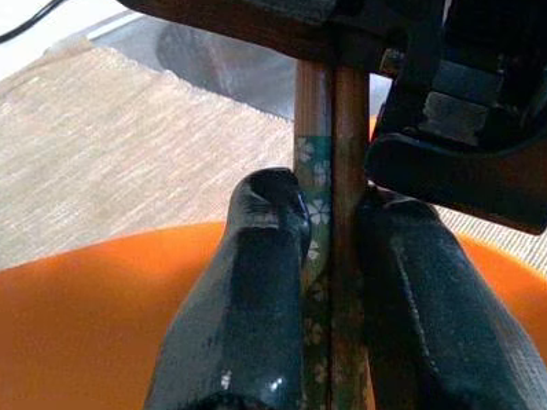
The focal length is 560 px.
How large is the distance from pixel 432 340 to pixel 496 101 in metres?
0.04

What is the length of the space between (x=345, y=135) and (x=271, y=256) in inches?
1.20

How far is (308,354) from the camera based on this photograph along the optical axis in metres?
0.10

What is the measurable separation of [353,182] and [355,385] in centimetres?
3.5

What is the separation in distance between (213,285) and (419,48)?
0.04m

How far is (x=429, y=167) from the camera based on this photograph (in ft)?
0.28

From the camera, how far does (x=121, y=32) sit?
432mm

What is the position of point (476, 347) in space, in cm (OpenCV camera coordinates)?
(2.3, 1.6, 6.3)

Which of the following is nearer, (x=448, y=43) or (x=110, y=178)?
(x=448, y=43)

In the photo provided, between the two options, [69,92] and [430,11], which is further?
[69,92]

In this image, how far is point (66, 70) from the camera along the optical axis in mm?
375

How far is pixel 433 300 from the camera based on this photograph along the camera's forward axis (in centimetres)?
7.0

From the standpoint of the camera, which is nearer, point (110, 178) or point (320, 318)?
point (320, 318)

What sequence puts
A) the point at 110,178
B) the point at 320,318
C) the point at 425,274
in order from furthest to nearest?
1. the point at 110,178
2. the point at 320,318
3. the point at 425,274

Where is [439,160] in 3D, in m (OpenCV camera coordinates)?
(0.025, -0.007, 0.083)

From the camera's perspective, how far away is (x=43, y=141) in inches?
12.48

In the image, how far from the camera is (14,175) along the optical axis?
0.30 metres

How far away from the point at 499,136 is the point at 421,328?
0.03 meters

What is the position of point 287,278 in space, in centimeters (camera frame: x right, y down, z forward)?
(0.2, 1.0, 7.5)

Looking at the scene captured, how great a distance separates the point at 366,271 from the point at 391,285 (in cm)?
1.3

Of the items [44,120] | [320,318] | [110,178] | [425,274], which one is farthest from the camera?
[44,120]

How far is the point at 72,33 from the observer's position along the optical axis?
1.455 ft

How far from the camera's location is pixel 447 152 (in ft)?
0.27
